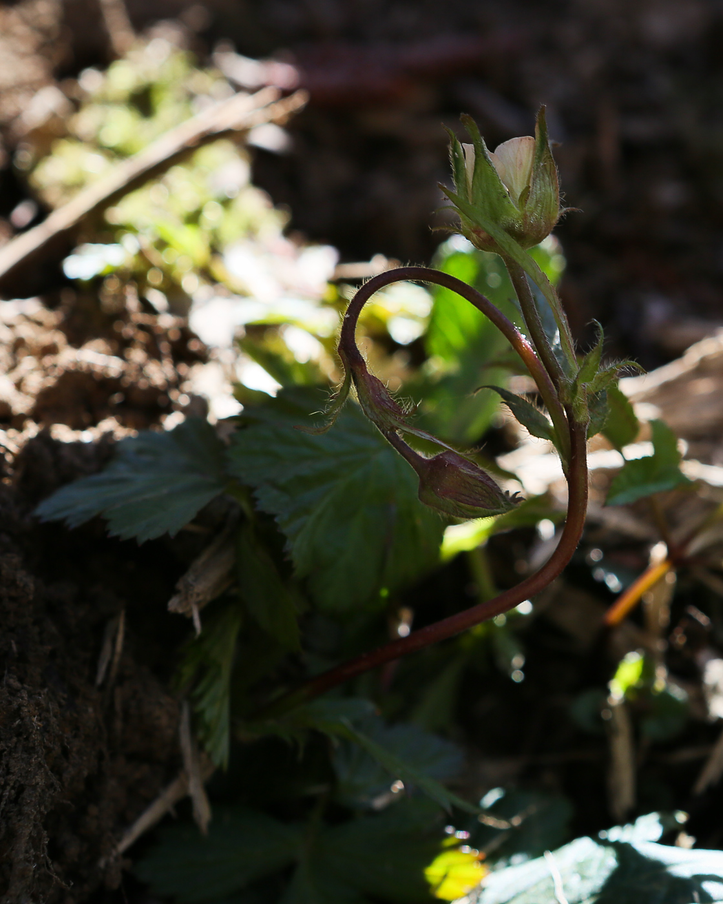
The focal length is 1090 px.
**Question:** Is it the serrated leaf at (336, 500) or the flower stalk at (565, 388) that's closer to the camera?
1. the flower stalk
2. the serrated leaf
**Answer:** 1

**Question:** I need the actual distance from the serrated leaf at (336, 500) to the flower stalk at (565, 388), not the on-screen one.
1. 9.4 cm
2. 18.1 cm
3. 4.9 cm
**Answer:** 3

